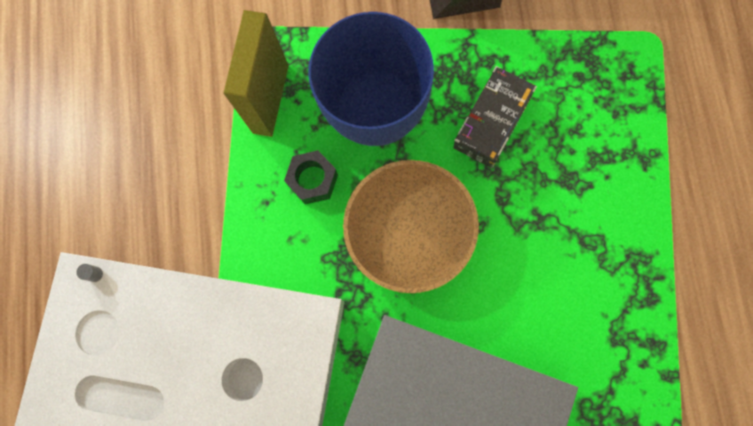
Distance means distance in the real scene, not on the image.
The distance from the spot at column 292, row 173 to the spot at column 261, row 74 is 7.2 centimetres.
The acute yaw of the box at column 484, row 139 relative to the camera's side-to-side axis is 61°.
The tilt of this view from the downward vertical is 12°.
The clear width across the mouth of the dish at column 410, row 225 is 8.4 centimetres.
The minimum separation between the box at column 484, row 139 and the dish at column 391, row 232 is 2.4 centimetres.
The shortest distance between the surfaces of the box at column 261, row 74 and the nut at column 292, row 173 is 2.7 centimetres.
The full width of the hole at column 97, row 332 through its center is 3.0 centimetres.
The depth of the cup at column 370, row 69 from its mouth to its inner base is 6.5 centimetres.
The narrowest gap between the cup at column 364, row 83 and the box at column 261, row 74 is 3.2 centimetres.
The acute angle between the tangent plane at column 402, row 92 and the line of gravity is 90°.
